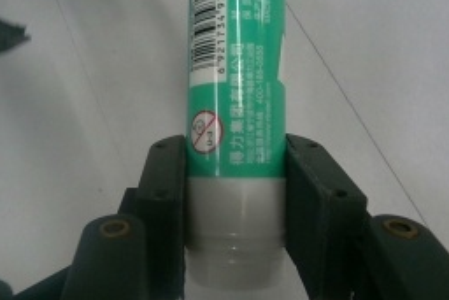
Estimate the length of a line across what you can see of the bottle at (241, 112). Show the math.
Actual size ~ 1.9 cm
Opposite edges: (188, 112), (283, 112)
Size in the image = 283 - 188 = 95 px
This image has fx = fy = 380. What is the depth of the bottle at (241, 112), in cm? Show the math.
Distance from the camera = focal length * actual size / size in the image = 380 * 1.9 / 95 = 7.6 cm
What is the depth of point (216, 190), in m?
0.074
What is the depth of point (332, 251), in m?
0.069
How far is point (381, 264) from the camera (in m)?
0.060
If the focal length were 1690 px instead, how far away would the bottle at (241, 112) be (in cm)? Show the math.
Distance from the camera = focal length * actual size / size in the image = 1690 * 1.9 / 95 = 33.8 cm
